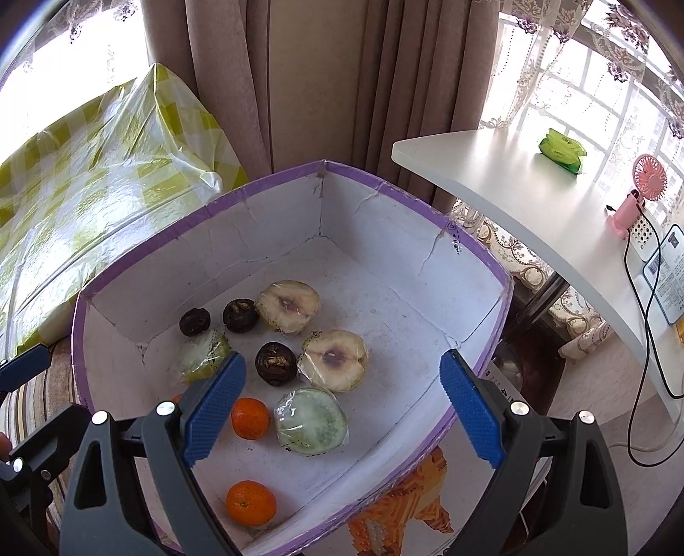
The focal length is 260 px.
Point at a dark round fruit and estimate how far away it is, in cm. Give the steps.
Location: (276, 362)
Endpoints: (260, 348), (292, 379)
Size in the image = sqrt((292 - 260)^2 + (379 - 348)^2) = 45 px
Actual size: about 4.1 cm
Distance from the camera = focal length * actual size / size in the image = 260 * 4.1 / 45 = 23.7 cm
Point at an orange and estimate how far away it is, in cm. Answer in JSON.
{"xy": [250, 418], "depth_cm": 18.6}
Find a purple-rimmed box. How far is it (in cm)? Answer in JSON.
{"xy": [397, 275], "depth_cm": 30.0}
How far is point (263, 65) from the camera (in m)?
0.409
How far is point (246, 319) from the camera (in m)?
0.253
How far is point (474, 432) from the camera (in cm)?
7.2
